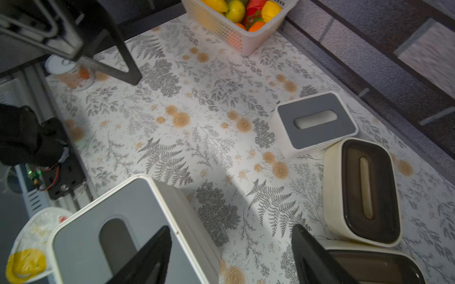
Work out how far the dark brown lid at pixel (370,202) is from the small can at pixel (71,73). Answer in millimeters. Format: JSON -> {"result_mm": 747}
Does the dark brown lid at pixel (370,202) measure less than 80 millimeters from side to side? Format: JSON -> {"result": false}
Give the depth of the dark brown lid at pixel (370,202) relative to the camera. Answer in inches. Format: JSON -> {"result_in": 12.5}
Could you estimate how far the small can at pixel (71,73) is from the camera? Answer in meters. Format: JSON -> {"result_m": 0.408}
